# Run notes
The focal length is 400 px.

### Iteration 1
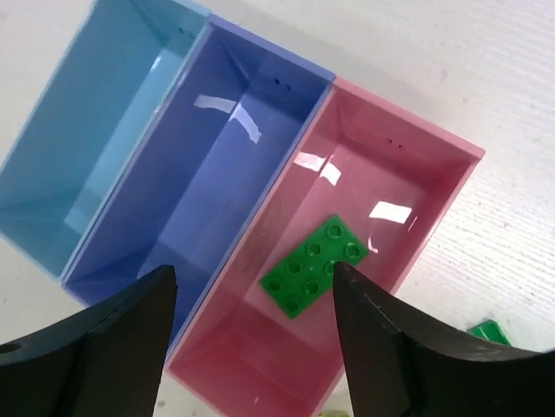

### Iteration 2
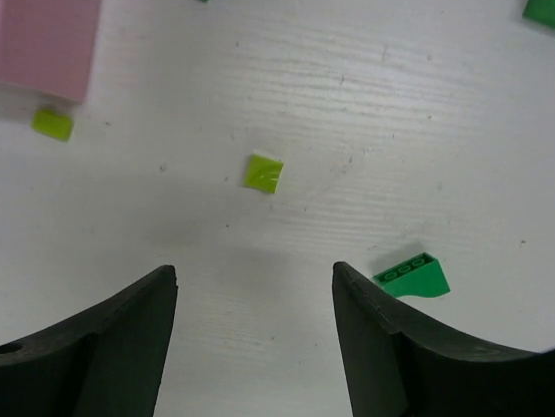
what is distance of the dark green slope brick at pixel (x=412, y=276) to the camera 202 millimetres
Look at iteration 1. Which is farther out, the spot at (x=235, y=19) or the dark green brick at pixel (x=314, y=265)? the spot at (x=235, y=19)
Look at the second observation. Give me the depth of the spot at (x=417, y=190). 211 millimetres
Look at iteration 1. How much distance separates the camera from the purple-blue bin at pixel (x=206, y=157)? 274 millimetres
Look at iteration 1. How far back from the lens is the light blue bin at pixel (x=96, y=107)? 265 millimetres
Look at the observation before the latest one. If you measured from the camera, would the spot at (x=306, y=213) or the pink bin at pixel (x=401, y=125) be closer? the pink bin at pixel (x=401, y=125)
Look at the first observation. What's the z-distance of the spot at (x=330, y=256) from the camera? 239 millimetres
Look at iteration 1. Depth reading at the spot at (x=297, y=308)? 237 millimetres
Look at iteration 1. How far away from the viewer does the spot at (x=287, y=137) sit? 264 millimetres
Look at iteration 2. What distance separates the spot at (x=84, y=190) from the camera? 201 millimetres
